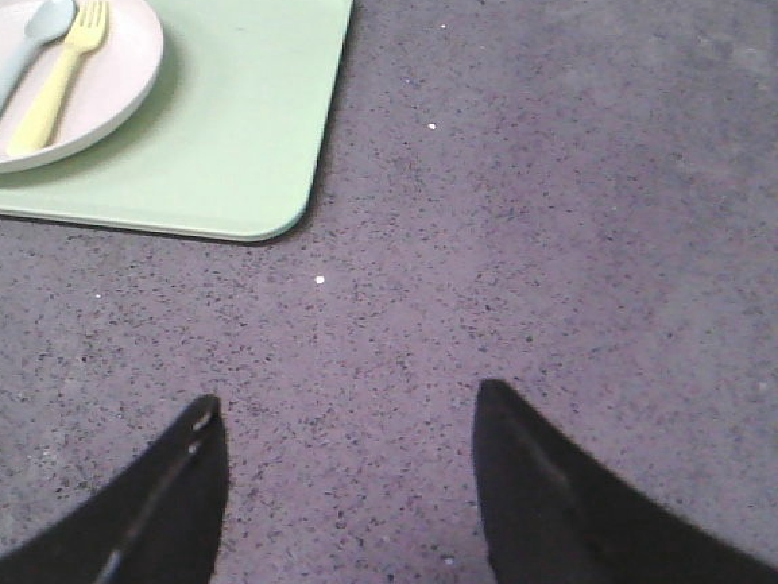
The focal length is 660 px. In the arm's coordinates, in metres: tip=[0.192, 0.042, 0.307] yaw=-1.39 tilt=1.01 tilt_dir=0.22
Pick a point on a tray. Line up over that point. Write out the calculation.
Tray: pixel (213, 159)
Going straight down, the gripper lands: below the image
Error right in the image ~ -0.101 m
Error up in the image ~ 0.266 m
Image right, in the arm's axes = (cos(yaw), sin(yaw)) = (cos(-1.39), sin(-1.39)) = (0.180, -0.984)
Image up, in the arm's axes = (-sin(yaw), cos(yaw)) = (0.984, 0.180)
Move = error right * image right + error up * image up = -0.101 * (0.180, -0.984) + 0.266 * (0.984, 0.180) = (0.244, 0.147) m
Target = tip + move = (0.192, 0.042) + (0.244, 0.147) = (0.436, 0.189) m
Length of the move = sqrt(0.244**2 + 0.147**2) = 0.285 m
Lined up already (within 0.02 m)? 0.285 >= 0.02, so no
